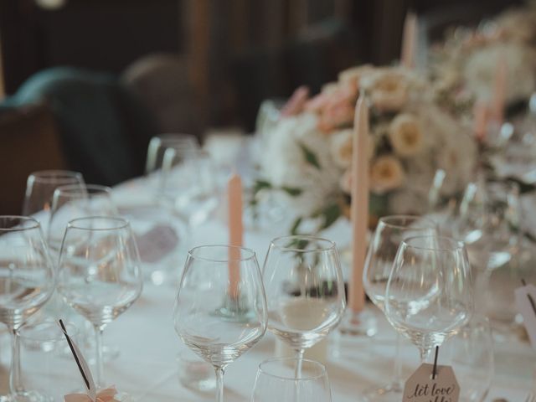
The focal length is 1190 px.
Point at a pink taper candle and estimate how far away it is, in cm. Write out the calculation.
Position in the image: (358, 204)
Opposite edges: (357, 311), (362, 95)
Size in pixels = √((362 - 357)² + (311 - 95)²) = 216 px
Real size ≈ 28.9 cm
Distance from the camera = focal length · real size / size in pixels = 1190 · 28.9 / 216 = 159.2 cm
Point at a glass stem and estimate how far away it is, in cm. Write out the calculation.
Position in the image: (15, 364)
Opposite edges: (14, 328), (15, 393)
Size in pixels = √((15 - 14)² + (393 - 328)²) = 65 px
Real size ≈ 7.2 cm
Distance from the camera = focal length · real size / size in pixels = 1190 · 7.2 / 65 = 131.8 cm
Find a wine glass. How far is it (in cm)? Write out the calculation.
Position in the image: (383, 270)
Opposite edges: (378, 398), (394, 215)
Size in pixels = √((394 - 378)² + (398 - 215)²) = 184 px
Real size ≈ 22.7 cm
Distance from the camera = focal length · real size / size in pixels = 1190 · 22.7 / 184 = 146.8 cm
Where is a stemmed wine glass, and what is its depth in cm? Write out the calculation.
Position in the image: (100, 273)
Opposite edges: (98, 216), (101, 385)
Size in pixels = √((101 - 98)² + (385 - 216)²) = 169 px
Real size ≈ 19.8 cm
Distance from the camera = focal length · real size / size in pixels = 1190 · 19.8 / 169 = 139.4 cm
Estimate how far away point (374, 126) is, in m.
1.877
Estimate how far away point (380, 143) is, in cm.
187.0
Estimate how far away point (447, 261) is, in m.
1.333
